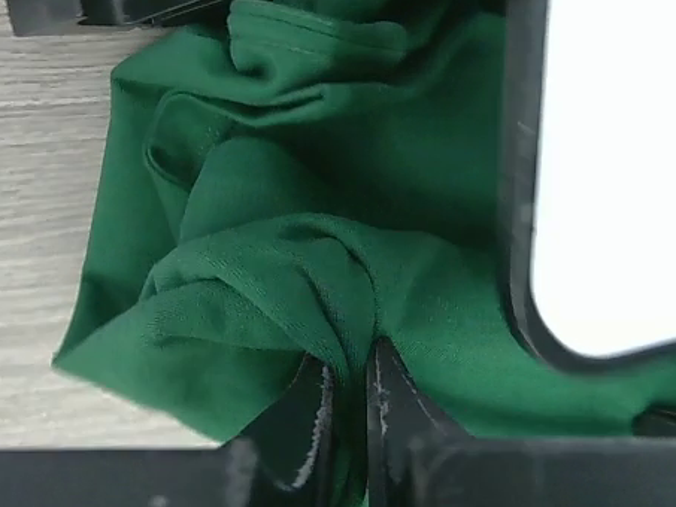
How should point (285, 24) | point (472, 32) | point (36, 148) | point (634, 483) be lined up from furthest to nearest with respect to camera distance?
point (36, 148), point (472, 32), point (285, 24), point (634, 483)

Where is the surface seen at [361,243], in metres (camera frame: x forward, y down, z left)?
(0.144, -0.002, -0.006)

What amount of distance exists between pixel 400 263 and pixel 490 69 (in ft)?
0.25

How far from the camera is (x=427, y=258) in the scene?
15.4cm

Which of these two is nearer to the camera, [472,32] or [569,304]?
[569,304]

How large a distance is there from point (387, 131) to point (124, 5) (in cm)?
8.3

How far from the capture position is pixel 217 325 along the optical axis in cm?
13.4

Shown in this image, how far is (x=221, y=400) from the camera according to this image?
15.1 cm

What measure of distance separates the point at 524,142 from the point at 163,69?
123mm

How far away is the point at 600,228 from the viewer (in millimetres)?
101

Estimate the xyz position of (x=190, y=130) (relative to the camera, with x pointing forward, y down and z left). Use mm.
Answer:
(187, -38, 46)

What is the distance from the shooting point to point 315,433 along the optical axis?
3.30 inches

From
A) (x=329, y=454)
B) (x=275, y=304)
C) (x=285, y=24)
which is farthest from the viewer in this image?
(x=285, y=24)

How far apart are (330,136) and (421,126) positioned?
0.03 m

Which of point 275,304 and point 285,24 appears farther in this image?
point 285,24

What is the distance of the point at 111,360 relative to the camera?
6.22 inches

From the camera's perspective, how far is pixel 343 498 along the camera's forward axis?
115 millimetres

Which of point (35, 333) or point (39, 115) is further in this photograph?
point (35, 333)

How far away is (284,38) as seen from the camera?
154mm

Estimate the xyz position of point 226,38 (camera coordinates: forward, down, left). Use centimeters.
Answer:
(16.9, -6.1, 3.2)

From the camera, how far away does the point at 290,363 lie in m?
0.14

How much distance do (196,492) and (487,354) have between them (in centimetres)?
13.4
